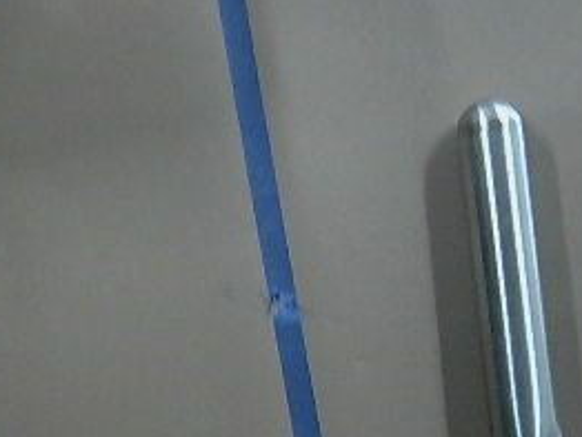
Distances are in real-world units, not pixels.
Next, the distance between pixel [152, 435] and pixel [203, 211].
82 mm
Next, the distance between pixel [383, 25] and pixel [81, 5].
109 mm
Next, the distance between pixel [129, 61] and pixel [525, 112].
144 mm
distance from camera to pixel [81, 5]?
370 mm
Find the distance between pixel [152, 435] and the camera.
369 mm
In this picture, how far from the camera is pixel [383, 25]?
375 mm
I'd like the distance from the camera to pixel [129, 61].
370 mm
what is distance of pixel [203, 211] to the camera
371 mm
